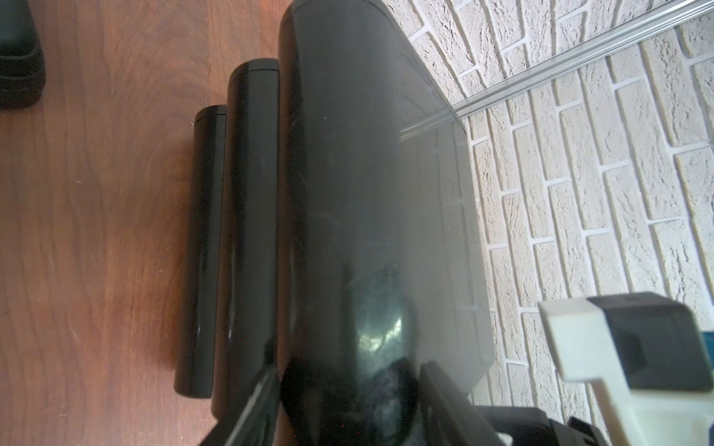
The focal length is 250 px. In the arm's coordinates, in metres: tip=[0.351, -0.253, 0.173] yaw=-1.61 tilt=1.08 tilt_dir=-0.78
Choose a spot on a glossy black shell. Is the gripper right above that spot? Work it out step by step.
Glossy black shell: at (367, 193)
Where the gripper would land: (216, 338)
Error right in the picture ≈ -0.011 m, after correcting for the viewing angle (in raw pixels, the point is right of the landing spot)
Error up in the picture ≈ 0.059 m
Picture right, in the arm's axes = (cos(yaw), sin(yaw)) = (cos(-1.61), sin(-1.61)) = (-0.039, -0.999)
Picture up, in the arm's axes = (-sin(yaw), cos(yaw)) = (0.999, -0.039)
Move = error right * picture right + error up * picture up = -0.011 * (-0.039, -0.999) + 0.059 * (0.999, -0.039) = (0.059, 0.009) m
Goal = tip + move = (0.351, -0.253) + (0.059, 0.009) = (0.410, -0.244) m
Distance to move = sqrt(0.059^2 + 0.009^2) = 0.060 m
Lined up (within 0.02 m)? 0.060 >= 0.02, so no
